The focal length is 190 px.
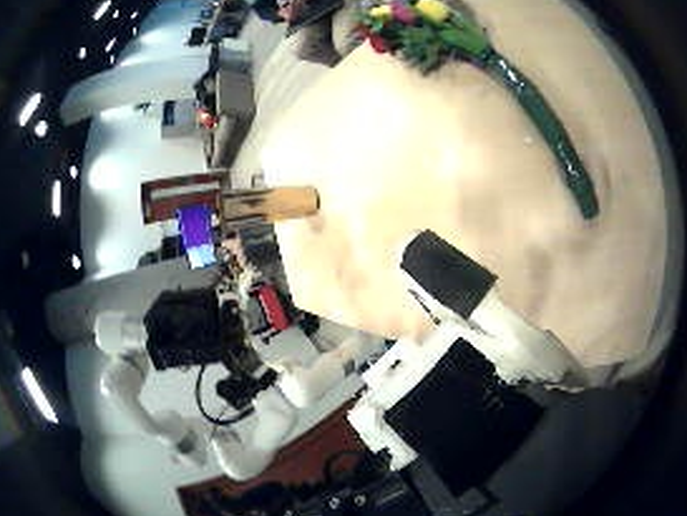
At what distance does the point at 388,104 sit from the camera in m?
0.317

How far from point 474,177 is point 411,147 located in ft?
0.435

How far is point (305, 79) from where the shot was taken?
1.302 metres

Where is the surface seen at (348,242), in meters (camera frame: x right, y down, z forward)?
(0.014, -0.041, 0.516)

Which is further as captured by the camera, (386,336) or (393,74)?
(386,336)

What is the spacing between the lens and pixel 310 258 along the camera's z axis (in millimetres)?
671

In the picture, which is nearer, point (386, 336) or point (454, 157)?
point (454, 157)

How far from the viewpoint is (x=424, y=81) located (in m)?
0.251

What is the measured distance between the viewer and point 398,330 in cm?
46.6

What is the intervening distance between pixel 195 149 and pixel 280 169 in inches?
164.82

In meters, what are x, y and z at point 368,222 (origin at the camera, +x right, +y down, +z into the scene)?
(0.061, -0.084, 0.449)

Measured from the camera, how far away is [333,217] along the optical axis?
533 millimetres

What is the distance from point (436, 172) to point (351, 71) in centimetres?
34.3

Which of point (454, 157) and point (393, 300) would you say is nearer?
point (454, 157)

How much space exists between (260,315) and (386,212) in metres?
1.953

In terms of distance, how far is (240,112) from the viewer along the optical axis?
1.944 m

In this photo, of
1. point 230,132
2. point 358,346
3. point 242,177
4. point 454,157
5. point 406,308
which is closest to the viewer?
point 454,157

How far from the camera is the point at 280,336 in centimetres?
232.5

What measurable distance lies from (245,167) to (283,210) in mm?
3046

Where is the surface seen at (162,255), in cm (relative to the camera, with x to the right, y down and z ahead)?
(-289.6, 1.4, 228.0)

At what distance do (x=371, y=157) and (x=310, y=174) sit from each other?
23.5 centimetres

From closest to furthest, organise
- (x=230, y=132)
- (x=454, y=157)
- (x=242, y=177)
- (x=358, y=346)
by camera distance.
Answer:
(x=454, y=157) < (x=358, y=346) < (x=230, y=132) < (x=242, y=177)

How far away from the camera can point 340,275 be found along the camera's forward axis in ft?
1.884
